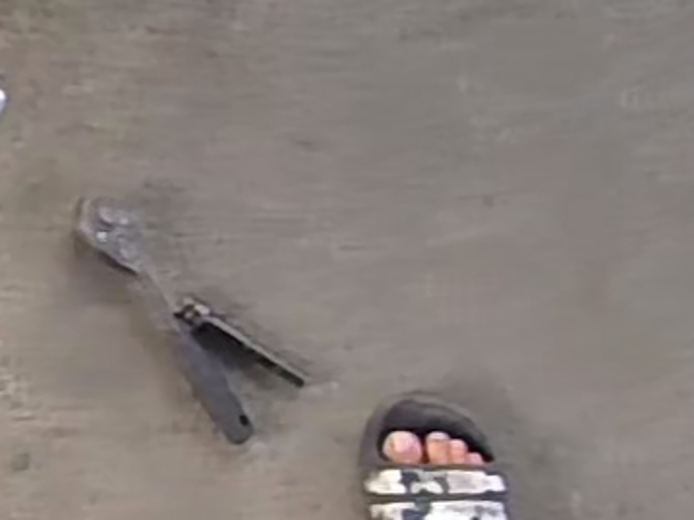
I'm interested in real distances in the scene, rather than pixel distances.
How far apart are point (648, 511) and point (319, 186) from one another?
42.2 cm

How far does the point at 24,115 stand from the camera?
1.031 metres

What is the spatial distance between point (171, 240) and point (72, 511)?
25.0 centimetres

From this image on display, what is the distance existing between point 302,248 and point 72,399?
0.778 ft

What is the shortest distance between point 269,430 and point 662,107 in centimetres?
44.8

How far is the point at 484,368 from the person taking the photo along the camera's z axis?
1.088 m

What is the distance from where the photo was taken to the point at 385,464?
3.469 ft

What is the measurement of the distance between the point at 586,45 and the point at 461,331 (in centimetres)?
27.6

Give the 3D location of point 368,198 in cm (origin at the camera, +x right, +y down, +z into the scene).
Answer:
(1.8, -5.4, 106.8)

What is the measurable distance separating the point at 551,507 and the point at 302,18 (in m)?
0.483

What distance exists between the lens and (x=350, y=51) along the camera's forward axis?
3.467ft

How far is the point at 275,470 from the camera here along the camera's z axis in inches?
42.26

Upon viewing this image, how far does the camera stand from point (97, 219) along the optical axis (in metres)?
1.006

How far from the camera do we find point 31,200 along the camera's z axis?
1.032 metres

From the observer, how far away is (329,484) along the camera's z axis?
1.079 meters

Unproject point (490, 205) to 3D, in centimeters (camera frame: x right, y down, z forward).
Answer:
(12.5, -4.7, 107.5)

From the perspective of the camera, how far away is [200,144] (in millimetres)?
1052

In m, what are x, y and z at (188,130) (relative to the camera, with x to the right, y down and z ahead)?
(-0.136, -0.111, 1.050)
